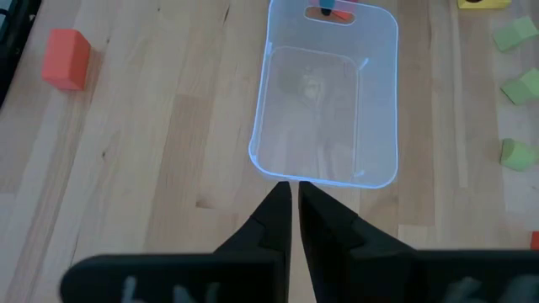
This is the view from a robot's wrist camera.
my fingertips and the red block at (536, 232): how far apart? Reply in plain English. -> Close to 40 centimeters.
